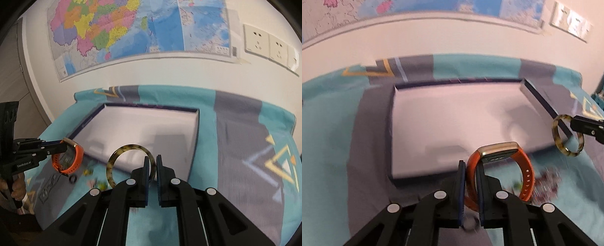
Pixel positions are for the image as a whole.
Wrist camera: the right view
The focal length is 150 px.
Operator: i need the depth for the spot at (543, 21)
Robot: 12.3 in.
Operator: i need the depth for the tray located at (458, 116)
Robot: 10.3 in.
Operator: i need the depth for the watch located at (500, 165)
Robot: 7.8 in.
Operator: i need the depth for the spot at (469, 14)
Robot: 11.4 in.
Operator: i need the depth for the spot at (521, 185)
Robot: 7.0 in.
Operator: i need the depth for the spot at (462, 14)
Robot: 11.4 in.
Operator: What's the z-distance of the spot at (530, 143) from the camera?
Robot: 9.1 in.
